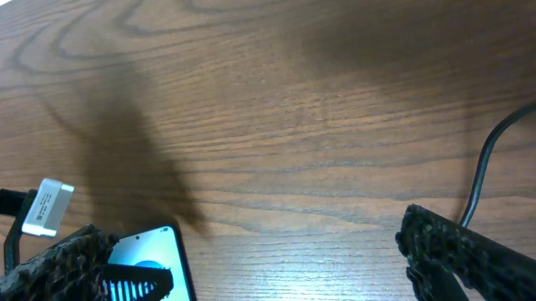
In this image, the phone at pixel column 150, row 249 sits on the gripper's left.
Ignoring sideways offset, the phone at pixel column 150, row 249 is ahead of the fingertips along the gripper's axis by 0.15 metres.
